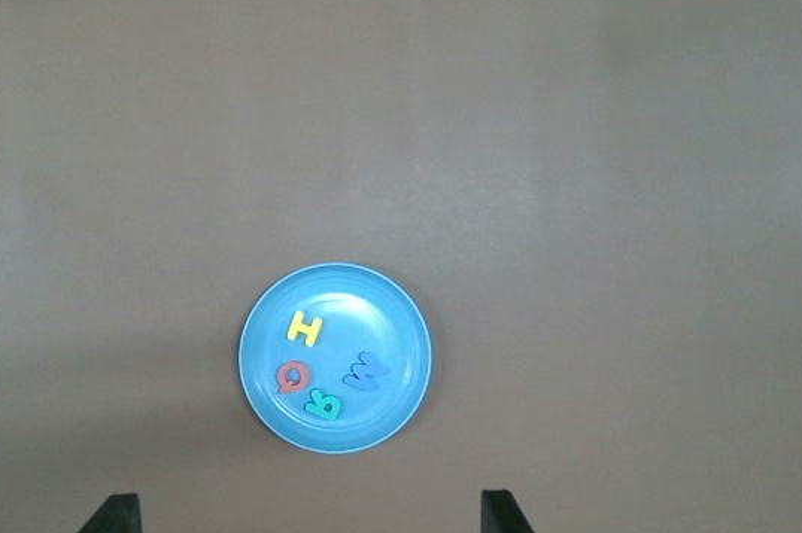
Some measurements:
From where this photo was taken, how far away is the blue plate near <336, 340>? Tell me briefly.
About 60.9 centimetres from the camera.
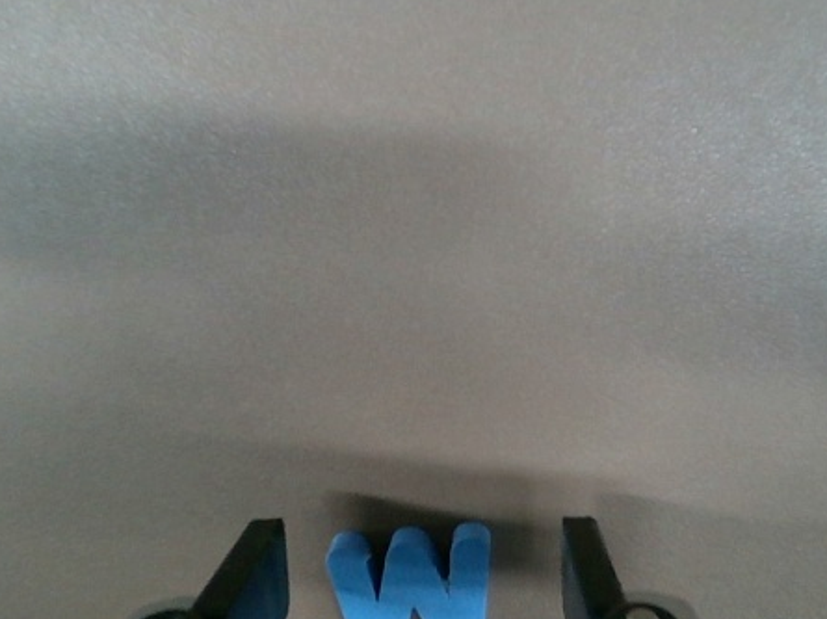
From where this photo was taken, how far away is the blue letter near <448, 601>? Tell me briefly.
About 16.5 centimetres from the camera.
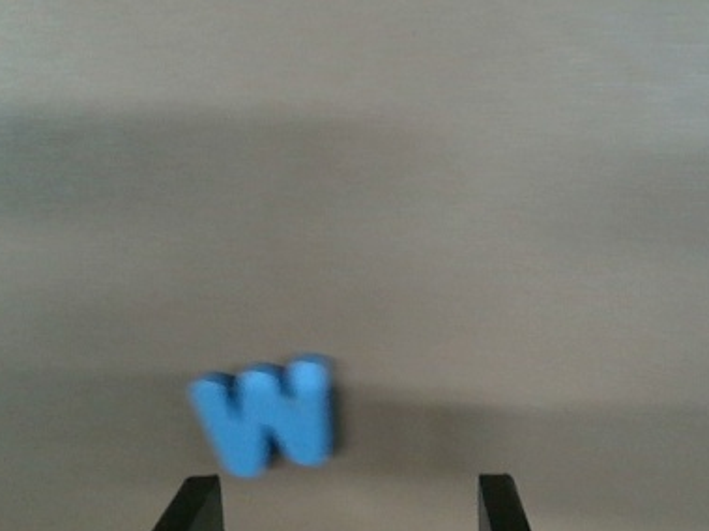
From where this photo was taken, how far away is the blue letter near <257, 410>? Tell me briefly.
About 21.2 centimetres from the camera.
